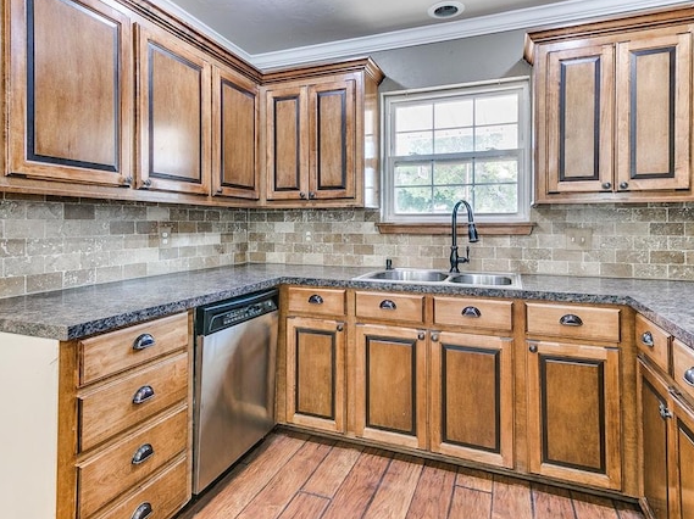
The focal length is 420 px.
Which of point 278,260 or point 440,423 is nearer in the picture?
point 440,423

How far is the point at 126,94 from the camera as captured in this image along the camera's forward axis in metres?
1.95

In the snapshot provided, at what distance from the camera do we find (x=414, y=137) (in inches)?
118

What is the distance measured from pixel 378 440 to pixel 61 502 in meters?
1.48

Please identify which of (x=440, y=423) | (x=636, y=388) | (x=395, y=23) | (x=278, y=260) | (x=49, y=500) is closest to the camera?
(x=49, y=500)

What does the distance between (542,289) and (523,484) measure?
97cm

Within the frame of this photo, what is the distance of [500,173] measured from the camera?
2806 mm

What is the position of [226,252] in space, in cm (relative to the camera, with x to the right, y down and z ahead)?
(-90, -5, 319)

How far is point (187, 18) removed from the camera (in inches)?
107

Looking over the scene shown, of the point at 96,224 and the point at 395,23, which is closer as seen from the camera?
the point at 96,224

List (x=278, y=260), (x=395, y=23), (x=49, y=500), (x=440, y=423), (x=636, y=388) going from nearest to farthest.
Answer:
(x=49, y=500)
(x=636, y=388)
(x=440, y=423)
(x=395, y=23)
(x=278, y=260)

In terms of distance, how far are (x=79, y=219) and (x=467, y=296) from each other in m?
1.97

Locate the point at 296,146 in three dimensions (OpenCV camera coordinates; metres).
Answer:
(-0.33, -0.76, 2.86)

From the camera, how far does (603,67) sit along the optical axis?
2178mm

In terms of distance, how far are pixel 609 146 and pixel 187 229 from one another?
2.53 metres

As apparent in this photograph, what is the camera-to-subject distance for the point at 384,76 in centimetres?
298

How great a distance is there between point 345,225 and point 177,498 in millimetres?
1931

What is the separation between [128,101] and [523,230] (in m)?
2.28

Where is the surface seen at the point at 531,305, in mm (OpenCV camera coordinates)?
(884, 219, 2022)

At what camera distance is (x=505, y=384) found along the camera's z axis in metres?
2.08

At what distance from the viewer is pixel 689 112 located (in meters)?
2.03

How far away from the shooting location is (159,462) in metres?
1.74
